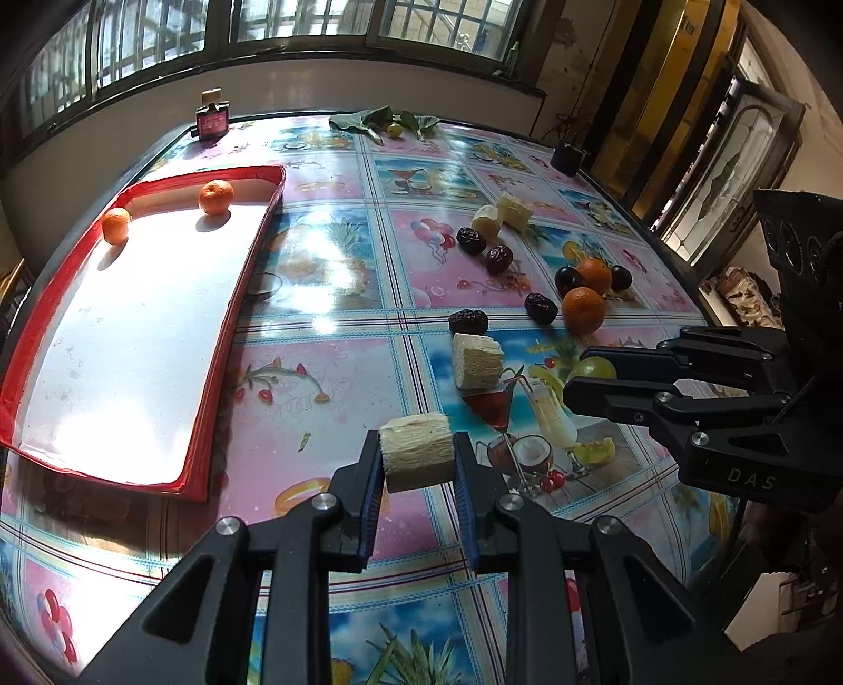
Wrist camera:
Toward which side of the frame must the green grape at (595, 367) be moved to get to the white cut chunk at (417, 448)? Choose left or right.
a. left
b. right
a
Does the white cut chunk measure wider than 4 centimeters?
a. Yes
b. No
b
